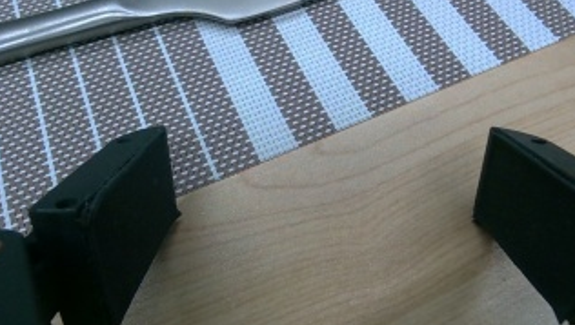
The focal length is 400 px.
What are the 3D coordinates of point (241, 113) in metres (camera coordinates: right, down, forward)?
(-0.013, -0.014, 0.113)

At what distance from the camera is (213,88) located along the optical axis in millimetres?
117

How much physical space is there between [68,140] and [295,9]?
3.09 inches

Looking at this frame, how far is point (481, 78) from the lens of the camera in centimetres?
11.7

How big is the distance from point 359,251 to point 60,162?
3.22 inches

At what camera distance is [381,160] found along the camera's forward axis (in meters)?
0.106

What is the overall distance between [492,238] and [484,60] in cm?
5.6

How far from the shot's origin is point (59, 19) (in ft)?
0.400

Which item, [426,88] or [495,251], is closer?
[495,251]

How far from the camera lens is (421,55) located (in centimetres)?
12.0

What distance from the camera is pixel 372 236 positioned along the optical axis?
0.320ft

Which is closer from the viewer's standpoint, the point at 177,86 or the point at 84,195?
the point at 84,195

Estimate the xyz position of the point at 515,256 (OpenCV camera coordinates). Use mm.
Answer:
(47, 20, 79)

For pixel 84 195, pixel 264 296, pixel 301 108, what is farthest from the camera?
pixel 301 108

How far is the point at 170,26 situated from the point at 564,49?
125 millimetres

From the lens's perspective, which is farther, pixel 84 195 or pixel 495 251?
pixel 495 251

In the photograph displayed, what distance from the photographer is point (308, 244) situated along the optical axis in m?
0.097

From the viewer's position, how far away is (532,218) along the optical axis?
0.074 meters

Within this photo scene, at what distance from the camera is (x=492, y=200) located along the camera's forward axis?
0.086 meters

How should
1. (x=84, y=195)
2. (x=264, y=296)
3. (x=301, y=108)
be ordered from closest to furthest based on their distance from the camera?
(x=84, y=195) → (x=264, y=296) → (x=301, y=108)

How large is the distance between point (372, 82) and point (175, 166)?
0.200 ft

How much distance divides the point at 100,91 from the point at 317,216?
0.239 feet

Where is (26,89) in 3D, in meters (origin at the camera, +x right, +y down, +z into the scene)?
(-0.076, -0.021, 0.118)
